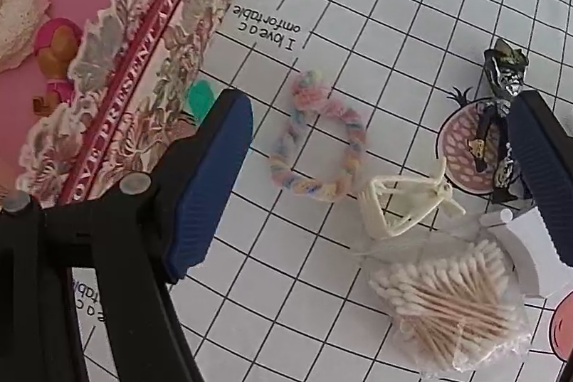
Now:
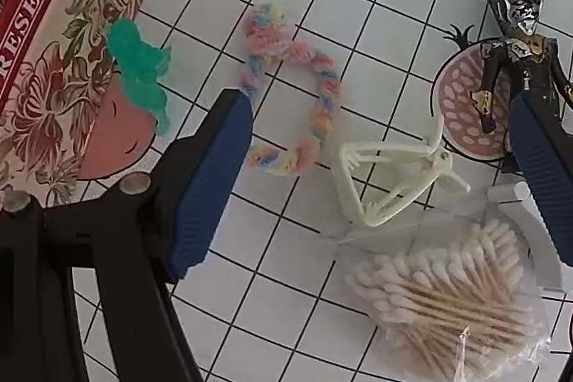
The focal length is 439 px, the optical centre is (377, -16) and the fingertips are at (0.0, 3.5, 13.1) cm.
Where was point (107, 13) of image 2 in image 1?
[180, 74]
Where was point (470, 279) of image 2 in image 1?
[466, 283]
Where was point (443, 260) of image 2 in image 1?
[445, 267]
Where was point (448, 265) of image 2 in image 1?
[448, 271]
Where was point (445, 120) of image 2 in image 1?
[447, 162]
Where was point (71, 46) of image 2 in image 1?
[156, 100]
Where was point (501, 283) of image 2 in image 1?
[490, 288]
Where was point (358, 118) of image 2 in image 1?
[380, 160]
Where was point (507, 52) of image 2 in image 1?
[497, 109]
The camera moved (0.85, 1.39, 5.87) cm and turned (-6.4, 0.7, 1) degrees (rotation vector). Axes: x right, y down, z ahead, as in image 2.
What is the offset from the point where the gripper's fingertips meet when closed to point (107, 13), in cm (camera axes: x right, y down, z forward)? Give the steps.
Match in image 1: (180, 74)
Lens distortion: too large to triangulate
Depth by eye ≈ 17.1 cm
Right of the camera ≈ -12.2 cm
Down from the camera ≈ 1.3 cm
From the fingertips = (right, down, depth) − fingertips = (-12.2, 1.3, 17.1) − (0.0, 3.5, 13.1) = (-12.2, -2.2, 4.0) cm
Would the fingertips close on that exact spot? no
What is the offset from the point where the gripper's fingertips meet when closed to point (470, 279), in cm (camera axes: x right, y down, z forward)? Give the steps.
Match in image 1: (466, 283)
Lens distortion: too large to triangulate
Depth by eye ≈ 14.9 cm
Right of the camera ≈ 3.9 cm
Down from the camera ≈ 12.3 cm
From the fingertips = (right, down, depth) − fingertips = (3.9, 12.3, 14.9) − (0.0, 3.5, 13.1) = (3.9, 8.8, 1.8) cm
Would the fingertips close on that exact spot? no
